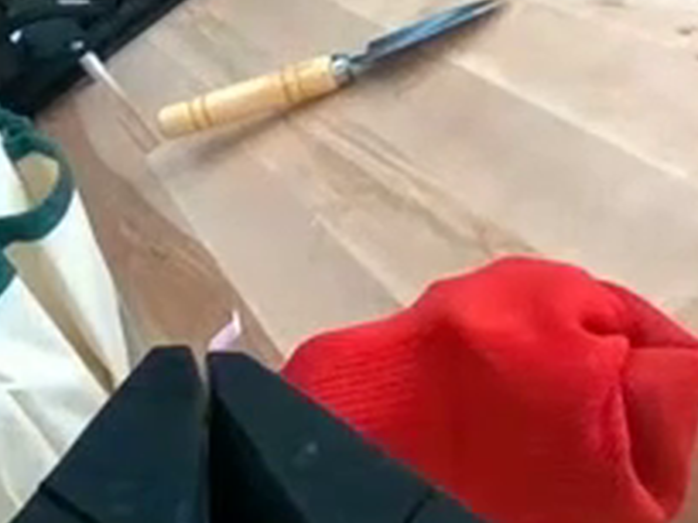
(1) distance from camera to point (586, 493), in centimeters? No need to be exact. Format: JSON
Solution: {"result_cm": 26}
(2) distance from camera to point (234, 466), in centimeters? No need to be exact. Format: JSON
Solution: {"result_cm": 9}
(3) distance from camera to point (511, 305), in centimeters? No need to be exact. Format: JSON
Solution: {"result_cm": 28}
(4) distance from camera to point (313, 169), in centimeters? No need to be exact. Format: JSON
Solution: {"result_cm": 49}
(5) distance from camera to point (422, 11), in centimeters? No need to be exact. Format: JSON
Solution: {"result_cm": 55}
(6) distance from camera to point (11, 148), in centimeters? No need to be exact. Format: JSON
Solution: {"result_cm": 40}
